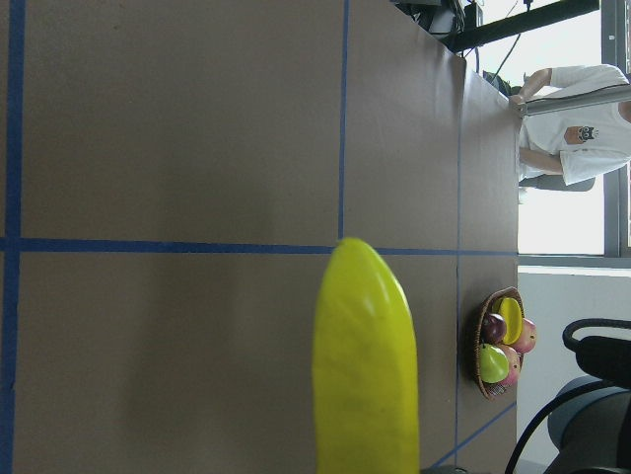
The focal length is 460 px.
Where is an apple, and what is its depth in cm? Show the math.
Position in the image: (494, 325)
Edges: (493, 313), (493, 343)
Size in the image = 343 - 313 = 30 px
Physical size: about 6.0 cm
Distance from the camera = focal length * physical size / size in the image = 460 * 6.0 / 30 = 92.0 cm
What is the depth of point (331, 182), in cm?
61.7
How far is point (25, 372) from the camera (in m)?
0.337
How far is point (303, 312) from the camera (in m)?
0.574
